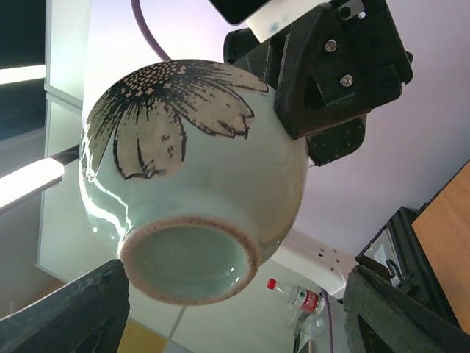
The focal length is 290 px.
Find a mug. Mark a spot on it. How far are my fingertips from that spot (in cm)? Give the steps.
Where the fingertips would meet: at (239, 273), depth ≈ 9.6 cm
Mug: at (193, 176), depth ≈ 9.7 cm
Forward = object depth − fingertip depth = 9.7 − 9.6 = 0.1 cm
Right of the fingertips ≈ -1.5 cm
Down from the fingertips ≈ -3.2 cm
Straight-line distance = √(forward² + right² + down²) = √(0.1² + (-1.5)² + (-3.2)²) = 3.5 cm
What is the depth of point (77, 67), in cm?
96.0
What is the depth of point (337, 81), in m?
0.162
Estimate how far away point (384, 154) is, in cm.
67.8
